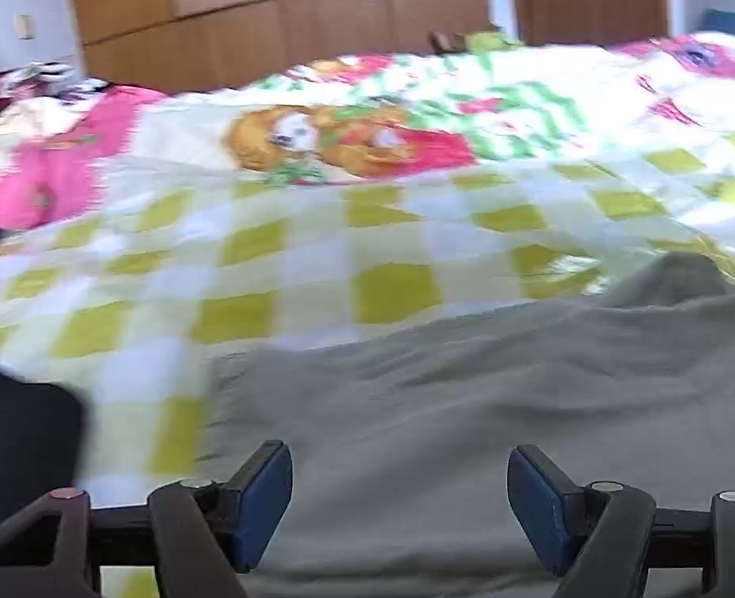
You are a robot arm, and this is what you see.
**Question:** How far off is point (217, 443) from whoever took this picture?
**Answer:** Approx. 0.260 meters.

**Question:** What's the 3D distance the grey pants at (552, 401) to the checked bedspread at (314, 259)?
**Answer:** Approx. 0.216 meters.

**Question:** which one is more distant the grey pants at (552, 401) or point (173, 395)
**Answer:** Point (173, 395).

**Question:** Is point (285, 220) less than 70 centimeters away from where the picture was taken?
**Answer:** Yes.

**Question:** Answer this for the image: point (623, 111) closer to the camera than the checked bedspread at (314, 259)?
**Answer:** No.

